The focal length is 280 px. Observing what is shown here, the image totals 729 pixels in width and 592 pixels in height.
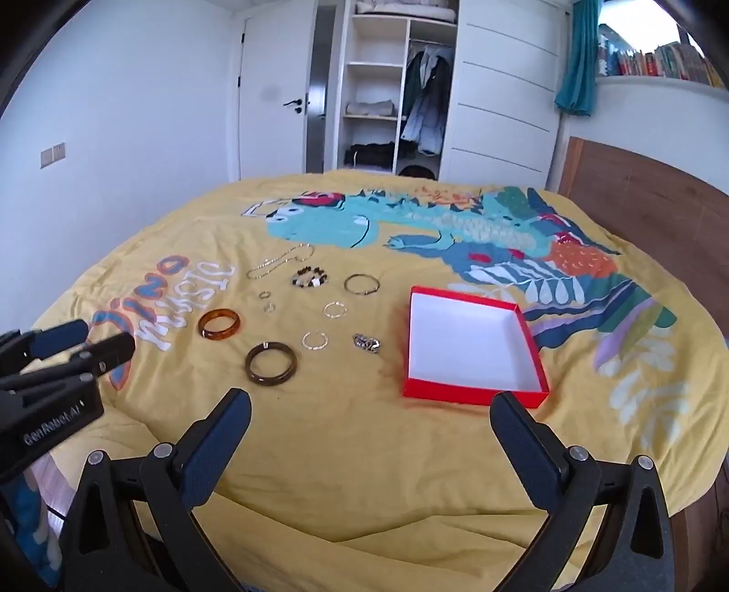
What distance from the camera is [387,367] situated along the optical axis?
386 millimetres

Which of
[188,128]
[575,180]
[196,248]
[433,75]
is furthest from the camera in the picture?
[188,128]

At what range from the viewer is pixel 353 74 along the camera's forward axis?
1.429m

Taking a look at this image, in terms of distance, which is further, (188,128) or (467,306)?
(188,128)

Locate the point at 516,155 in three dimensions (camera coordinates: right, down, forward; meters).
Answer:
(0.923, -0.984, 1.411)

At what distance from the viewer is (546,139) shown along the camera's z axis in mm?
1300

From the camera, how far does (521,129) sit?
4.258ft

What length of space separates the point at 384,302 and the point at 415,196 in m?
0.740

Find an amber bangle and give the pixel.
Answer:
[220, 324]

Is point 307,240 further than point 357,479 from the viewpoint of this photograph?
Yes

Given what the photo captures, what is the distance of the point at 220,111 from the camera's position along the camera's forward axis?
172.8 centimetres

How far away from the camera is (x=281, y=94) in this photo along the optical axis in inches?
61.44

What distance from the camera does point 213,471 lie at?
6.8 cm

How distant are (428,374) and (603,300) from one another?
50.8cm

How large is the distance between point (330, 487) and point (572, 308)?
589 mm

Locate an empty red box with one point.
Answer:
(472, 396)

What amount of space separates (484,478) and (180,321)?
0.509m

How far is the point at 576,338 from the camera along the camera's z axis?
0.432m

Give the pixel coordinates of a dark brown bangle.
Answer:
[271,363]

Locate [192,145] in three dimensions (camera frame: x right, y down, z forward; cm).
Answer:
(-140.2, -129.8, 160.0)
